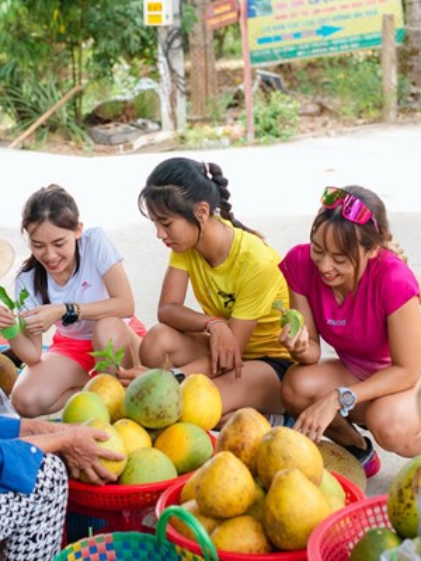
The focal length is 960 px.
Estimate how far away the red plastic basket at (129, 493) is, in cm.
253.5
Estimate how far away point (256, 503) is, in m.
2.312
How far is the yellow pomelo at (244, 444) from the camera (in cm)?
250.0
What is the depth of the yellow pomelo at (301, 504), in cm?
215.8
